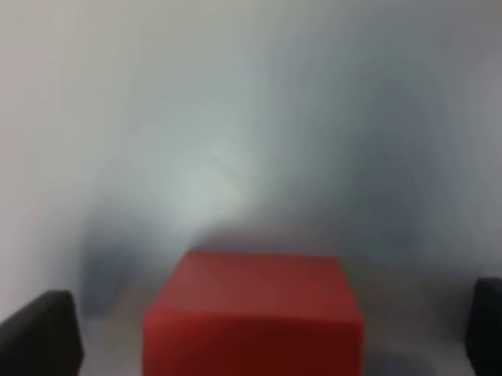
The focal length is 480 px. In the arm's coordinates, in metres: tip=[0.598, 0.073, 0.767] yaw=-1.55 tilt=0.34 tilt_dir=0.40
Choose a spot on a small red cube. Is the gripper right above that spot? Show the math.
Small red cube: at (252, 318)
Where the gripper would land: (262, 307)
Offset right in the picture ≈ 0.000 m
Offset up in the picture ≈ 0.006 m, ignoring height (the point only appears below the landing spot because of the viewpoint)
Picture right, in the arm's axes = (cos(yaw), sin(yaw)) = (cos(-1.55), sin(-1.55)) = (0.021, -1.000)
Picture up, in the arm's axes = (-sin(yaw), cos(yaw)) = (1.000, 0.021)
Move = offset right × picture right + offset up × picture up = 0.000 × (0.021, -1.000) + 0.006 × (1.000, 0.021) = (0.006, 0.000) m
New position = tip + move = (0.598, 0.073) + (0.006, 0.000) = (0.604, 0.073) m
Distance to move = √(0.006² + 0.000²) = 0.006 m
Lined up (within 0.02 m)? 0.006 < 0.02, so yes
